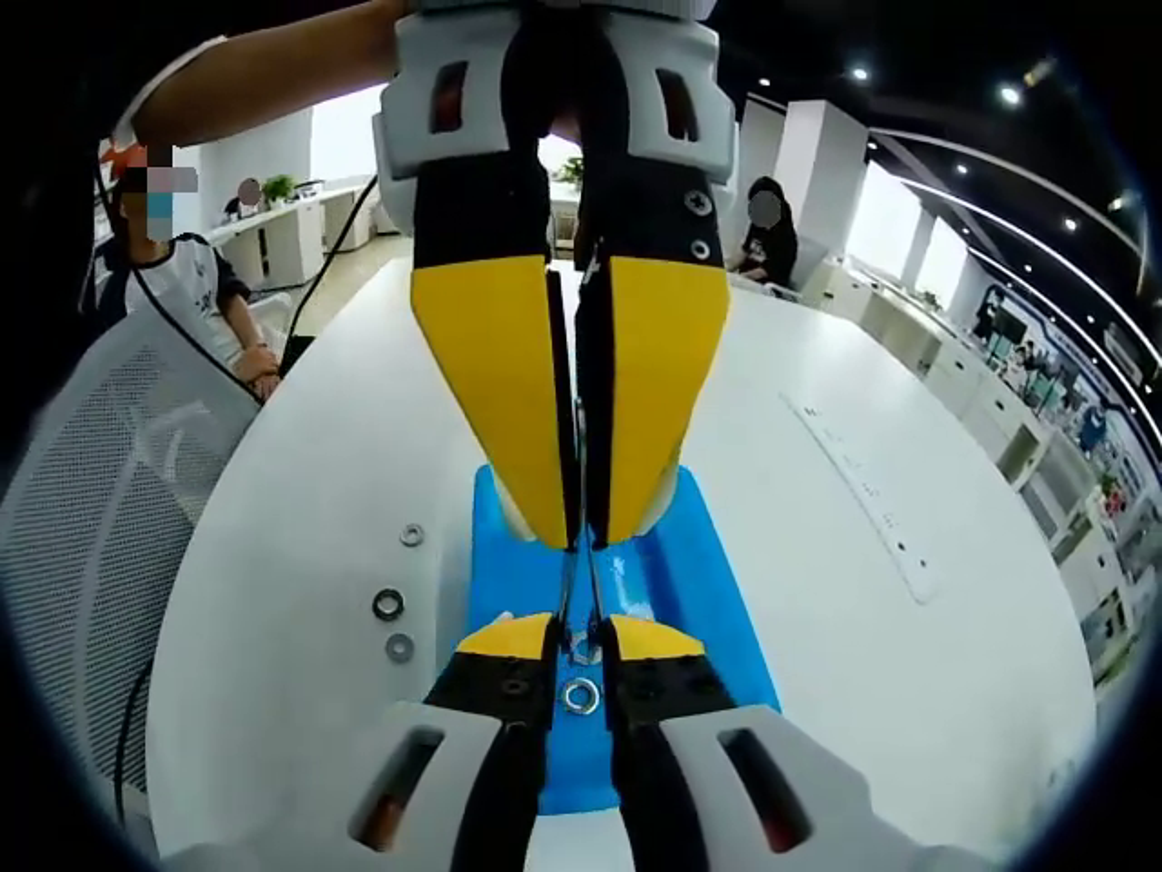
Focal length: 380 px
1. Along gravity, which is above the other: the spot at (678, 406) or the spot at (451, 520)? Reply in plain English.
It's the spot at (678, 406).
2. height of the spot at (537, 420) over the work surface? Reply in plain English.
It's 6.4 inches up.
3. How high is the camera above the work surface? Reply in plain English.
The camera is at 7.8 inches.
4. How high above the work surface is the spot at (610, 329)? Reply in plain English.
Its height is 6.9 inches.
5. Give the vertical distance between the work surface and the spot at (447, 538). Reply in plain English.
Its height is 0.0 inches.
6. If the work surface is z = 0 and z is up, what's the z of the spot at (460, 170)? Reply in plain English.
It's 7.7 inches up.
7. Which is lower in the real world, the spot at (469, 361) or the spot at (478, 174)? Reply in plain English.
It's the spot at (469, 361).
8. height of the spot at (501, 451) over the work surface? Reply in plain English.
Its height is 6.2 inches.
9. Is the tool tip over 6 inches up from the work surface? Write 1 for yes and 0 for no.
0
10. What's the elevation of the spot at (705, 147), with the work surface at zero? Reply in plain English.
It's 8.2 inches up.
